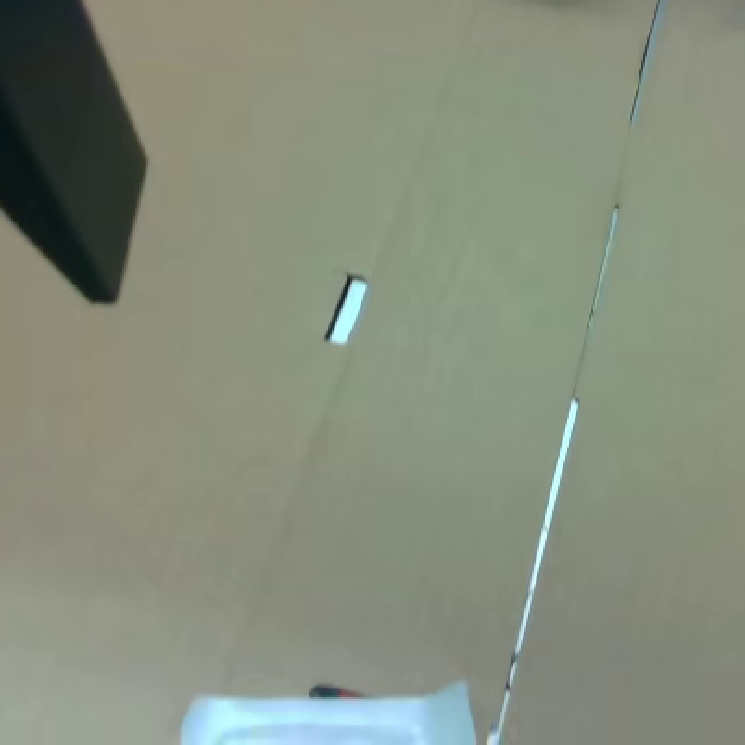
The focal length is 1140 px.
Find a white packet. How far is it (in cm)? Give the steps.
Location: (438, 718)
Opposite edges: (188, 713), (469, 713)
Apparent span = 469 - 188 = 281 px
Real span ≈ 7.5 cm
Depth = focal length * real span / apparent span = 1140 * 7.5 / 281 = 30.4 cm
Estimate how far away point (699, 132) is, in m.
0.429
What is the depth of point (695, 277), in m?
0.391
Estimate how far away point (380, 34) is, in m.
0.456
